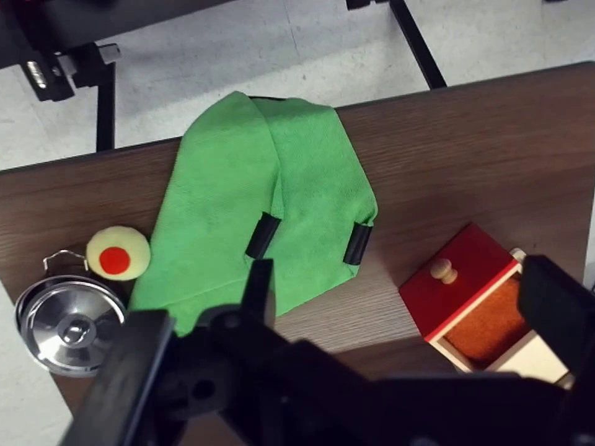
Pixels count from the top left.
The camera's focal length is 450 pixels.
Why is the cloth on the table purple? It's green, not purple.
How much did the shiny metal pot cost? Can't tell from the photo.
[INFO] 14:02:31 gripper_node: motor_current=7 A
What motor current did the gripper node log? 7 A
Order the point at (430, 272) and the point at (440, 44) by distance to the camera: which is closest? The point at (430, 272).
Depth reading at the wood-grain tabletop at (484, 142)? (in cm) 45.3cm.
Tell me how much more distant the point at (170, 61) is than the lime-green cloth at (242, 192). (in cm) 59.4cm.
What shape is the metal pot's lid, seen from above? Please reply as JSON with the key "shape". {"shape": "round"}
